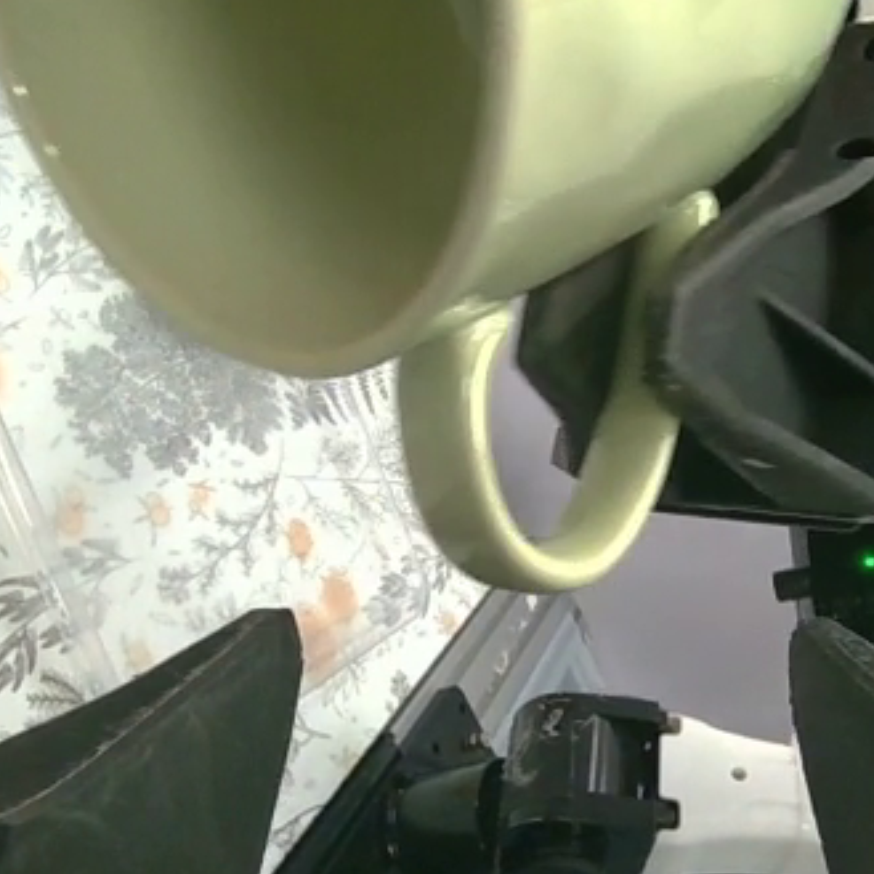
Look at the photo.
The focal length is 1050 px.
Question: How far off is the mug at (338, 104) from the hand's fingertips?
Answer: The gap is 8.1 cm.

